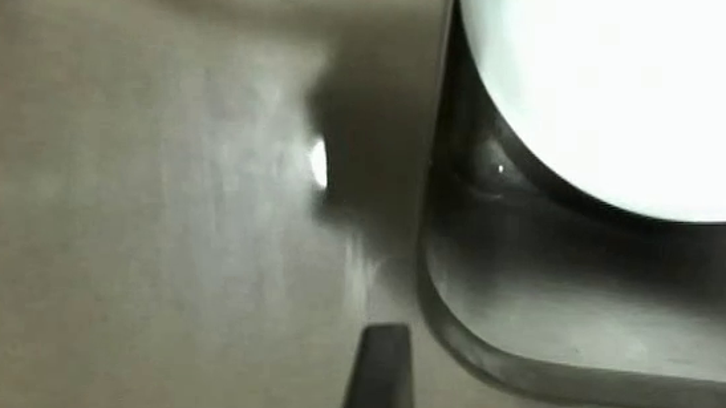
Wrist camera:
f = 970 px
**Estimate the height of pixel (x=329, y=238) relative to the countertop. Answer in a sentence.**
It's 0.0 in up.

